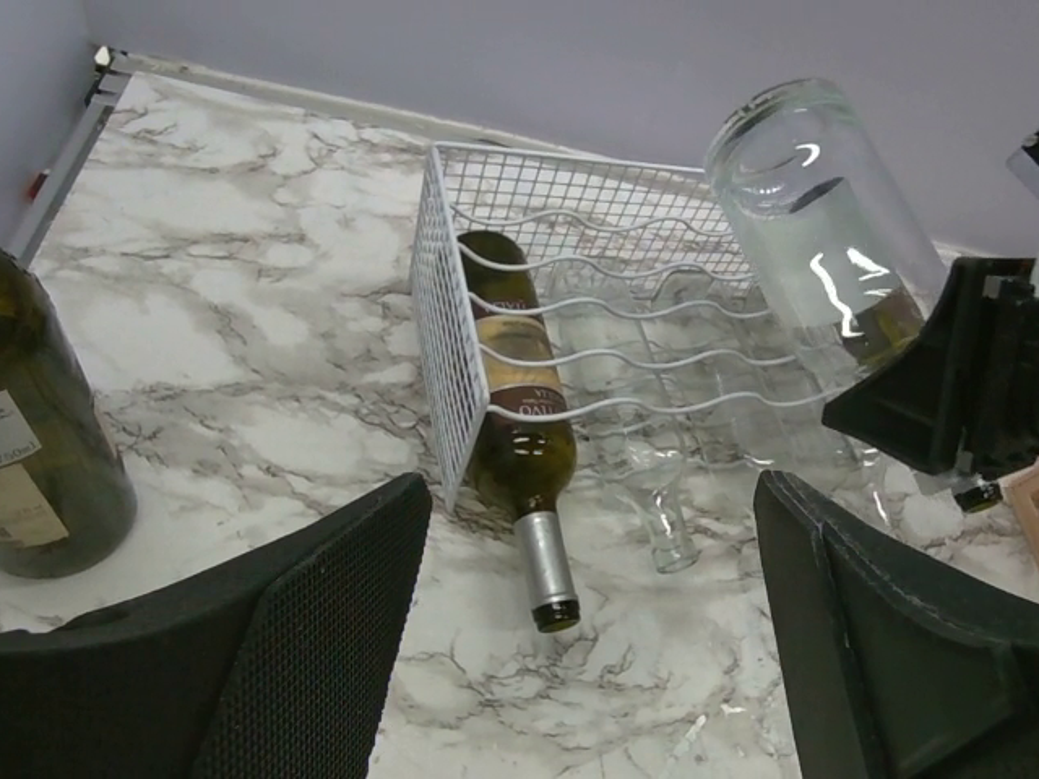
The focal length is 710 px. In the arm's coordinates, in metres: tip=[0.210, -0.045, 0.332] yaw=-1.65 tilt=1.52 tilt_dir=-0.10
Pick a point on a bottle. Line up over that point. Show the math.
Bottle: at (33, 494)
Spot straight below the gripper: (422, 758)
Gap right in the picture ~ -0.195 m
Gap up in the picture ~ 0.080 m
Picture right, in the arm's axes = (cos(yaw), sin(yaw)) = (cos(-1.65), sin(-1.65)) = (-0.079, -0.997)
Picture up, in the arm's axes = (-sin(yaw), cos(yaw)) = (0.997, -0.079)
Move = gap right * picture right + gap up * picture up = -0.195 * (-0.079, -0.997) + 0.080 * (0.997, -0.079) = (0.095, 0.188) m
Goal = tip + move = (0.210, -0.045) + (0.095, 0.188) = (0.305, 0.143) m
Distance to move = sqrt(0.095**2 + 0.188**2) = 0.211 m
Already lined up (within 0.02 m)? 0.211 >= 0.02, so no
